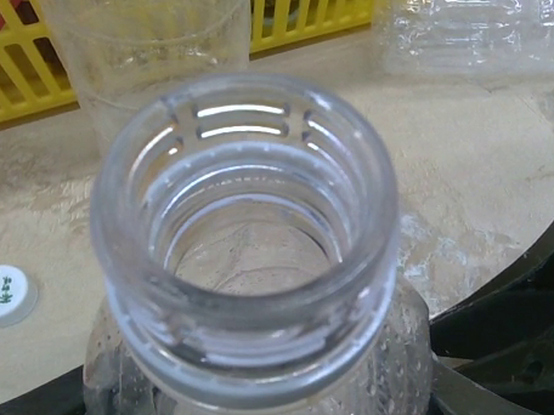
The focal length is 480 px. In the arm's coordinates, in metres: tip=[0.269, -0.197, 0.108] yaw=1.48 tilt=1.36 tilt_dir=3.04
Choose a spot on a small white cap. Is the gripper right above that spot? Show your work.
Small white cap: pixel (0, 295)
Spot straight below the gripper: (275, 329)
Error right in the picture ≈ -0.138 m
Error up in the picture ≈ 0.045 m
Picture right, in the arm's axes = (cos(yaw), sin(yaw)) = (cos(1.48), sin(1.48)) = (0.091, 0.996)
Picture up, in the arm's axes = (-sin(yaw), cos(yaw)) = (-0.996, 0.091)
Move = error right × picture right + error up × picture up = -0.138 × (0.091, 0.996) + 0.045 × (-0.996, 0.091) = (-0.057, -0.133) m
Target = tip + move = (0.269, -0.197) + (-0.057, -0.133) = (0.212, -0.330) m
Distance to move = √((-0.057)² + (-0.133)²) = 0.145 m
Lined up (within 0.02 m)? 0.145 ≥ 0.02, so no
